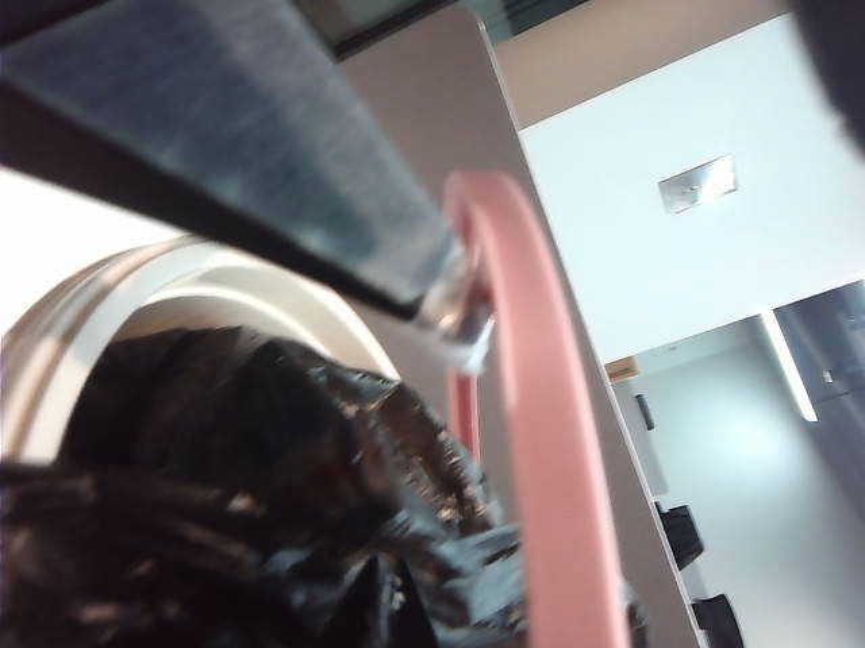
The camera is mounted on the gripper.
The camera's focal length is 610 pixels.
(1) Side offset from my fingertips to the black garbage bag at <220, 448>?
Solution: Just about 0.043 m to the left.
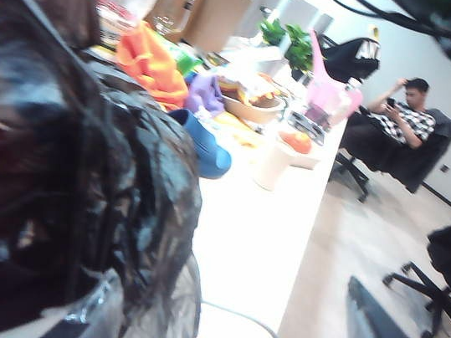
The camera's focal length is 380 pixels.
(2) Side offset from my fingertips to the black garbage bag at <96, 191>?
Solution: Just about 0.048 m to the left.
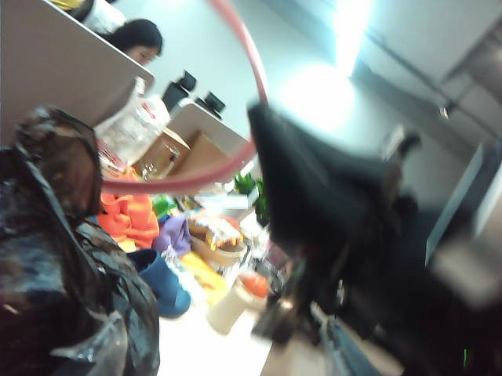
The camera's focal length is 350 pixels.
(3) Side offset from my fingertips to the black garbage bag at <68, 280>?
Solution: Just about 0.070 m to the left.
